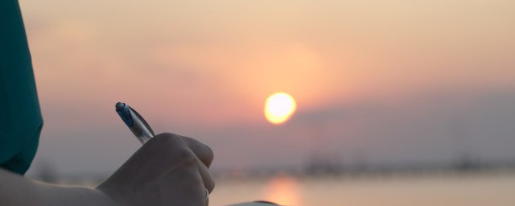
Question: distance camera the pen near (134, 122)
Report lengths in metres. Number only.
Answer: 1.27

